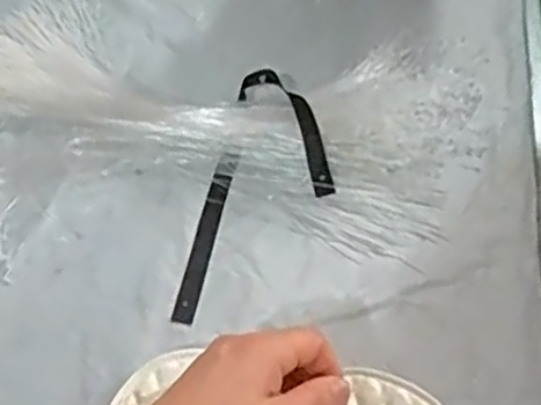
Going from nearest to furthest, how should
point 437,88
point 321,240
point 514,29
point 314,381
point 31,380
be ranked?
point 314,381, point 31,380, point 321,240, point 437,88, point 514,29

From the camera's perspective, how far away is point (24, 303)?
20.81 inches

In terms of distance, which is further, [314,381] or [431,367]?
[431,367]

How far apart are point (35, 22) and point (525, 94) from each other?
0.442 m

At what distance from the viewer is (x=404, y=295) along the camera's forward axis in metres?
0.525

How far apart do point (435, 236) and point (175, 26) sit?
0.319 meters

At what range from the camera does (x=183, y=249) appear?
554 mm

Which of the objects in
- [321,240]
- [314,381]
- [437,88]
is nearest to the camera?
[314,381]

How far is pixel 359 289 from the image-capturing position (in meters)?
0.529

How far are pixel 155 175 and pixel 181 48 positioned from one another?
0.153 metres

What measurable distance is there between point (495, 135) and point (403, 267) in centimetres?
15.0

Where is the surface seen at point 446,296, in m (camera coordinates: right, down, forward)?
(0.118, 0.064, 0.522)

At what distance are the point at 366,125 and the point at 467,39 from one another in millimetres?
151

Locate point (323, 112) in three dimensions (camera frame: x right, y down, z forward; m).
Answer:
(0.041, -0.070, 0.606)

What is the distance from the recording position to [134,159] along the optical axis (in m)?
0.602

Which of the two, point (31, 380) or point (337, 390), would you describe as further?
point (31, 380)

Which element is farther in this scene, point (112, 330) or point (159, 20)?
point (159, 20)

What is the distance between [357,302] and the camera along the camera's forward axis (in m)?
0.524

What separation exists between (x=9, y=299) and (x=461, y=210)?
1.087ft

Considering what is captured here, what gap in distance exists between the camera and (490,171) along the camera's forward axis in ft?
1.948

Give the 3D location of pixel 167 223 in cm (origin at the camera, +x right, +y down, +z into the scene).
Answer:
(-7.7, 1.6, 56.9)

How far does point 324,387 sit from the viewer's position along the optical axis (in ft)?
1.347

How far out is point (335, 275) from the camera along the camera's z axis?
21.12 inches
